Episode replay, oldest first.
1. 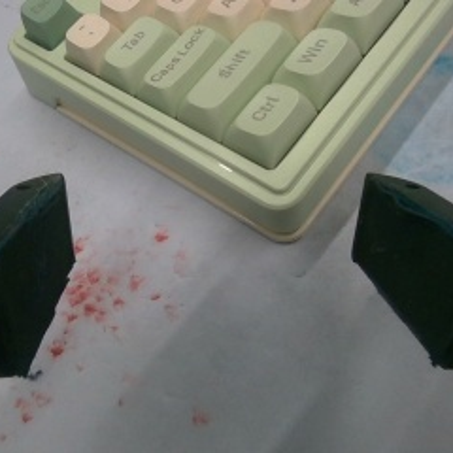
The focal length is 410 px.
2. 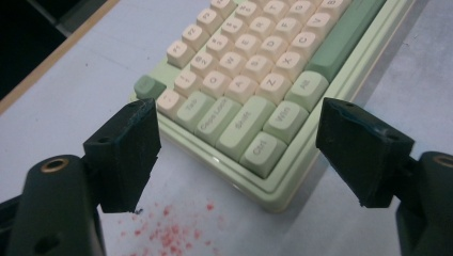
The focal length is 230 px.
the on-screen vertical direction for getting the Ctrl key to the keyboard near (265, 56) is up
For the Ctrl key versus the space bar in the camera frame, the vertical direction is down.
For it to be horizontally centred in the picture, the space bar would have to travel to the left.
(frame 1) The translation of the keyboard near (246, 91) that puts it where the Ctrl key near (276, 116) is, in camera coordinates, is 7 mm right, 10 mm down and 9 mm back.
